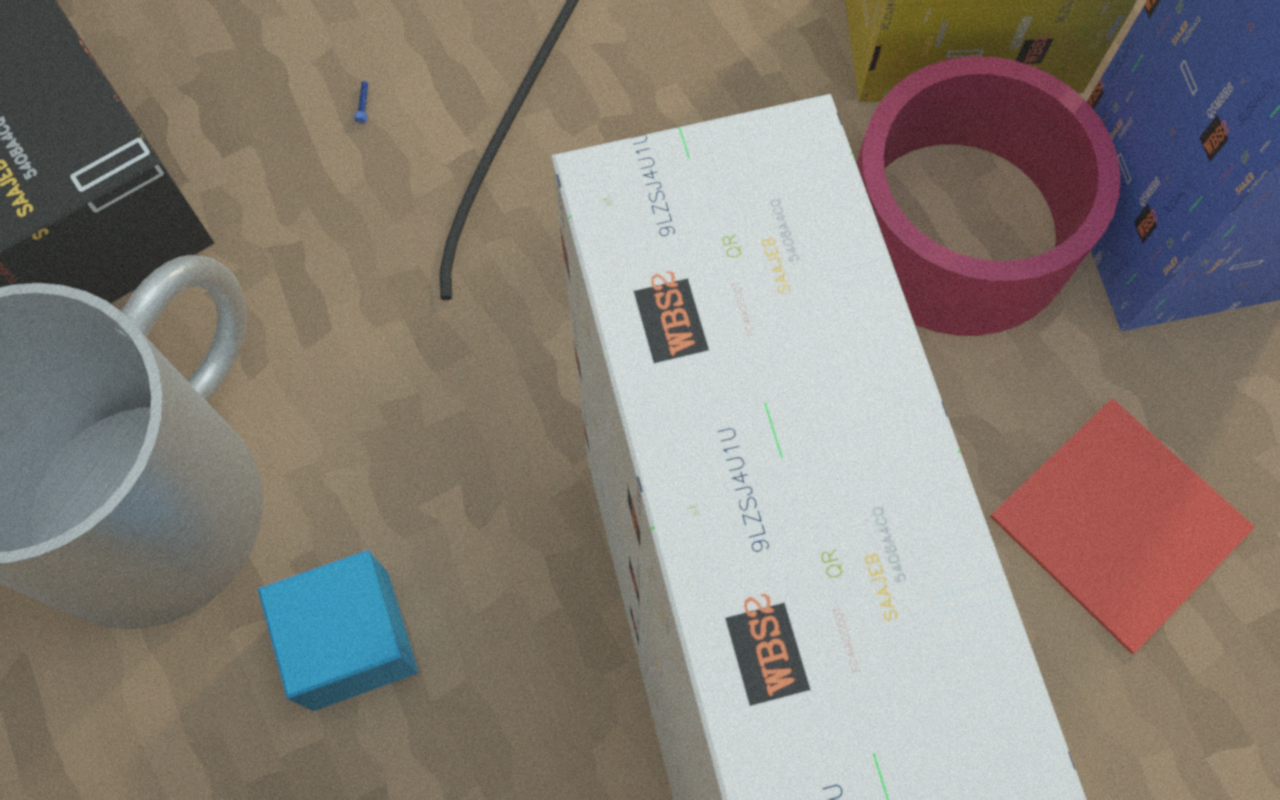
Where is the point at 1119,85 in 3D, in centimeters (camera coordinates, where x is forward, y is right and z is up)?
(43.5, 16.8, 11.0)

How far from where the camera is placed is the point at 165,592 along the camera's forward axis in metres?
0.404

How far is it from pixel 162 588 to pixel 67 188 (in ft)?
0.459

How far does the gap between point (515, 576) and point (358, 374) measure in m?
0.098

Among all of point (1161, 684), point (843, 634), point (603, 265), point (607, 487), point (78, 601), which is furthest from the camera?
point (1161, 684)

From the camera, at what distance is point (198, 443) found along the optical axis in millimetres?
380

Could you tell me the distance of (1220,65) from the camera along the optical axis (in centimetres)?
37.3

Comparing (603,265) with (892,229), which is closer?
(603,265)

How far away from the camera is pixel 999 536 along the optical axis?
17.43 inches

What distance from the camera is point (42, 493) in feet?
1.453

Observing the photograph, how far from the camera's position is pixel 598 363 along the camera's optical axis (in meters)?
0.262

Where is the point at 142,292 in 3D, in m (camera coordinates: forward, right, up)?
(0.377, -0.151, 0.033)

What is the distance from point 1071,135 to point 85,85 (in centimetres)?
35.3

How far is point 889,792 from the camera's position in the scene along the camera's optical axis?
0.210 meters

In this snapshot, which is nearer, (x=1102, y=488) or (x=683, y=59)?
(x=1102, y=488)

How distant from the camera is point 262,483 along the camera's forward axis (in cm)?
44.9

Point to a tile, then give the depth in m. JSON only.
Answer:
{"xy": [1122, 525], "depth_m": 0.441}

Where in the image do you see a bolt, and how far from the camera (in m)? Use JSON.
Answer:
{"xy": [361, 113], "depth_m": 0.497}

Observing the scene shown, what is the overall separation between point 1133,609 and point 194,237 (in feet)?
1.205
